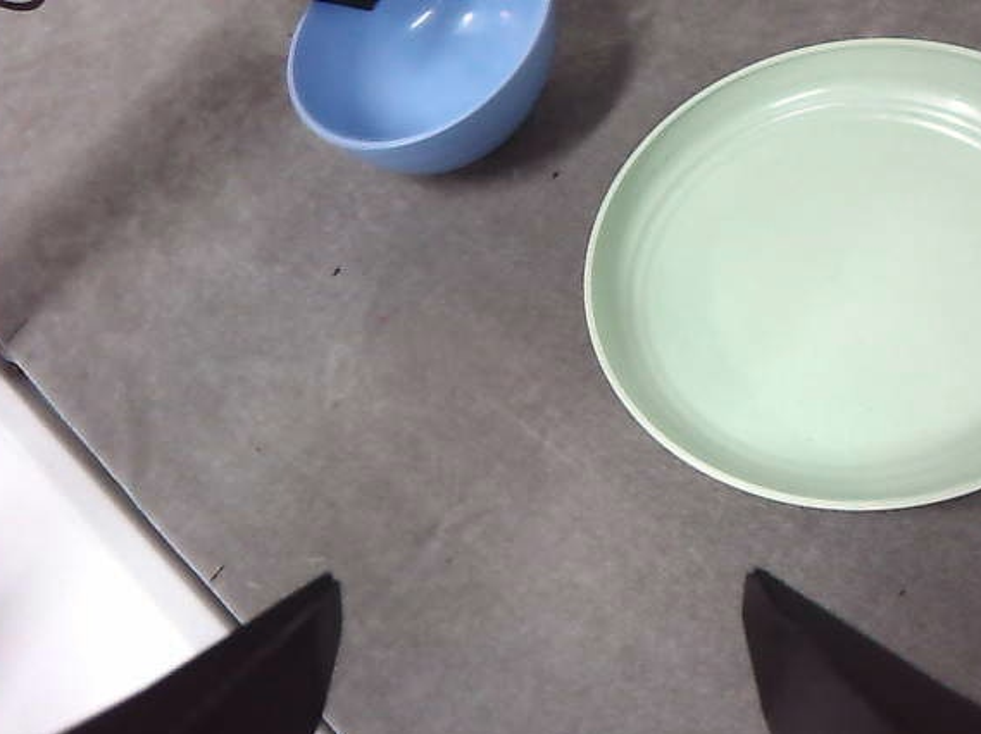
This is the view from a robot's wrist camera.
### In the wrist view, how should the gripper be shifted to sit in line with the blue bowl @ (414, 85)?
A: 6.9cm left / 8.4cm down B: 6.9cm left / 8.4cm up C: 6.9cm right / 8.4cm down D: 6.9cm right / 8.4cm up
B

### How far apart are the jaw tips and the green plate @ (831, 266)?
A: 102.7cm B: 50.3cm C: 24.7cm
C

### How far ahead along the tool axis is the blue bowl from the TCP?
A: 17.0cm B: 35.5cm
B

